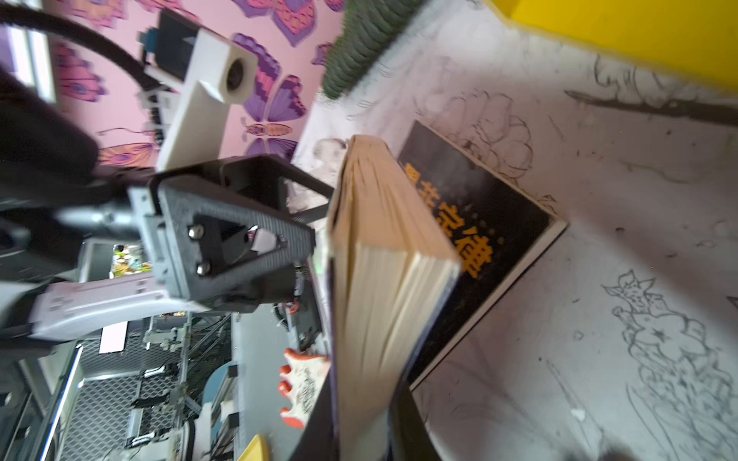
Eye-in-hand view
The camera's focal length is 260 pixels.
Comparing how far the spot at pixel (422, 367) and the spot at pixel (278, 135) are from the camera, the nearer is the spot at pixel (422, 367).
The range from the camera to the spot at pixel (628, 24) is 12.8 cm.
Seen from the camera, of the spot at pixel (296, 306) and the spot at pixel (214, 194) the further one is the spot at pixel (296, 306).
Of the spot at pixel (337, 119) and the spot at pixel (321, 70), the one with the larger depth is the spot at pixel (321, 70).
